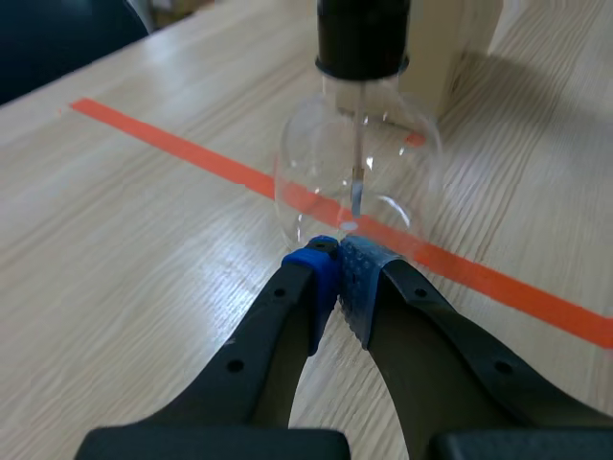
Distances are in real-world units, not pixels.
Q1. Can you measure the spot at 69,441 to the spot at 412,335? Reply in plain English.
A1. About 171 mm apart.

Q2. Say which is nearer to the lens: the spot at 578,233 or the spot at 298,269. Reply in plain English.
A2. The spot at 298,269 is closer to the camera.

Q3. What distance is the spot at 234,255 from the camera at? Reply in plain English.
A3. Approximately 237 mm.

Q4. What distance is the spot at 412,335 from the camera at? Reply in plain English.
A4. Approximately 93 mm.

Q5. need distance the spot at 207,220 to the spot at 236,404
Reply in plain English.
A5. Roughly 205 mm.

Q6. Guess how far the spot at 236,404 is from the lens. Reply in plain English.
A6. About 63 mm.

